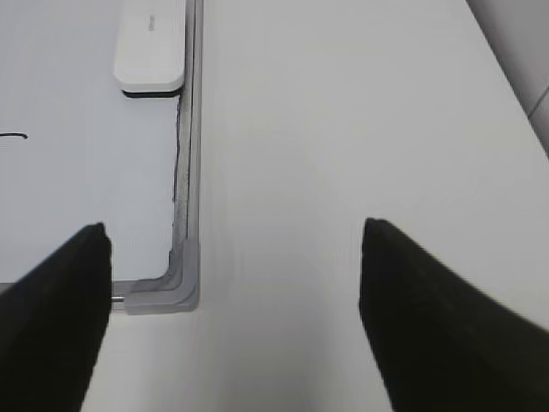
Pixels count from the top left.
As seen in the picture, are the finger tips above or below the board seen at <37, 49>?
Below

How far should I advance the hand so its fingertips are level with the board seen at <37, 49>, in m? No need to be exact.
About 0.38 m

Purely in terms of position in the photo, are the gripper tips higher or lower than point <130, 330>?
Higher

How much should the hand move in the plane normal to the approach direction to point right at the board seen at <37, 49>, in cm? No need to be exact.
18 cm left, 4 cm down

